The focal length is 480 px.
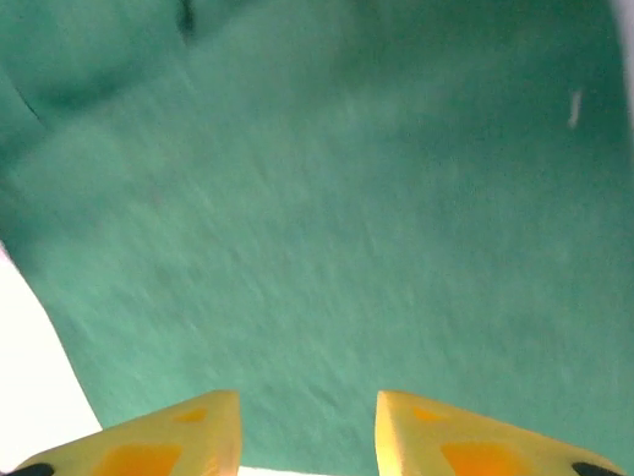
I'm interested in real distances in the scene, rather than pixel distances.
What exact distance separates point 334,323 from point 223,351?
0.074 metres

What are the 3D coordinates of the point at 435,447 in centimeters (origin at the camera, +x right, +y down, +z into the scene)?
(1.7, 3.0, 6.9)

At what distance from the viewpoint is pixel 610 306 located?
0.142 m

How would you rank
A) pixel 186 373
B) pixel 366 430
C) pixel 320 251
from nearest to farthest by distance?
pixel 320 251
pixel 366 430
pixel 186 373

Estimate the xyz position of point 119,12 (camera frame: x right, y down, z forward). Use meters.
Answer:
(-0.079, -0.090, 0.186)

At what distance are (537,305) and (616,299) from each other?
0.070ft

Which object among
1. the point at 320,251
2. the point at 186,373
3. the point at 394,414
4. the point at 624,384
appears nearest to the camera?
the point at 394,414

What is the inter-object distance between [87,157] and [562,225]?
210 millimetres

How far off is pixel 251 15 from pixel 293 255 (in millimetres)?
90

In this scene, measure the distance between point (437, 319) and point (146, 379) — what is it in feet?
0.647

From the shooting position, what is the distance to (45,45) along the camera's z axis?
0.214 m

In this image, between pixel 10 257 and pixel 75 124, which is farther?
pixel 10 257

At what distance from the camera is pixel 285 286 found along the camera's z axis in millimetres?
203

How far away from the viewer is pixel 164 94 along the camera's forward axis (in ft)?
0.635

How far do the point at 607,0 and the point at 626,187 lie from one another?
47 mm

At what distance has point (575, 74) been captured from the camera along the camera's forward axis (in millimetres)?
124

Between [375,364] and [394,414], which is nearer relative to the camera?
[394,414]

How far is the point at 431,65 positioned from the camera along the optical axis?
0.458 feet

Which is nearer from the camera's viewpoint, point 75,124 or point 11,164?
point 75,124

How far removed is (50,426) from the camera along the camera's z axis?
400 millimetres

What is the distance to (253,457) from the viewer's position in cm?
26.5

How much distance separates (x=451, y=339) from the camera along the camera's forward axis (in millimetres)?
173

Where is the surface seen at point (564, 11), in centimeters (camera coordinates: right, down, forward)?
(6.1, -5.6, 11.9)
